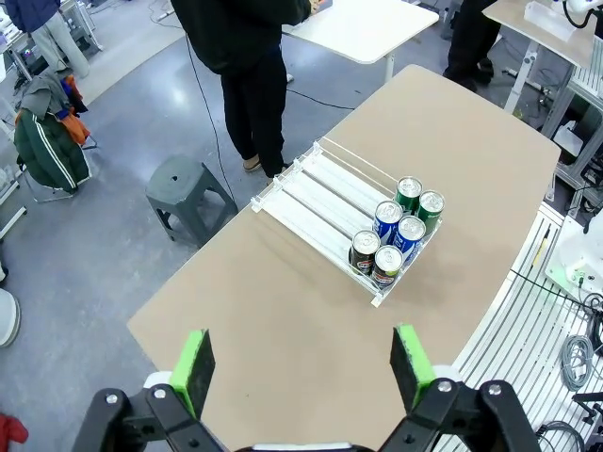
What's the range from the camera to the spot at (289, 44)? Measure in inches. roughly 103.9 inches
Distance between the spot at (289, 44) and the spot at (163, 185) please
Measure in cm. roughly 188.5 centimeters
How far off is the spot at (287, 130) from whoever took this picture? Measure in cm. roughly 214.1 centimeters
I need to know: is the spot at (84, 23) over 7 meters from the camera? no
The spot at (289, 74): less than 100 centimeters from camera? no
